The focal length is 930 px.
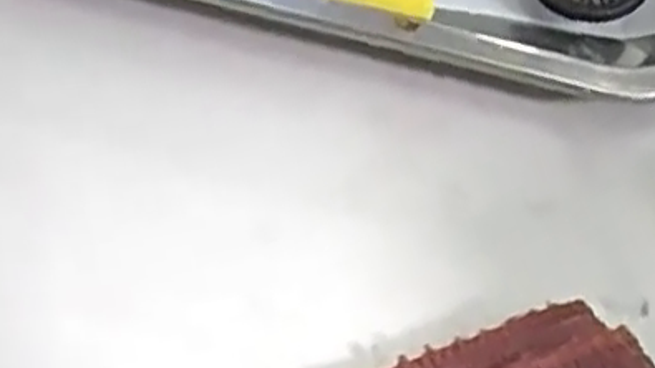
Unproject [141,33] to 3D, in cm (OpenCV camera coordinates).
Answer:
(-6.1, -5.0, 30.6)

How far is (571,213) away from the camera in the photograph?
262 millimetres

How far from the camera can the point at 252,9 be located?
27.9 centimetres

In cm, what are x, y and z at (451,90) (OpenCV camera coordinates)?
(3.8, -2.8, 28.0)

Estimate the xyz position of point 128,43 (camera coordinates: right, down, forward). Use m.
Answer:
(-0.067, -0.047, 0.309)

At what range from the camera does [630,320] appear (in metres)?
0.244

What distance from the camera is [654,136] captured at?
266 mm

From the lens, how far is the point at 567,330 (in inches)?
8.98

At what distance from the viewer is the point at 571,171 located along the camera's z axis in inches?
10.59

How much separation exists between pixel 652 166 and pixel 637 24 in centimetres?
5.6

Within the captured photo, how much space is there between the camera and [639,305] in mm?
248

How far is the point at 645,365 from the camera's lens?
0.738 feet

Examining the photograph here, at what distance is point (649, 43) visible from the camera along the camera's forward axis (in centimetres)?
29.6
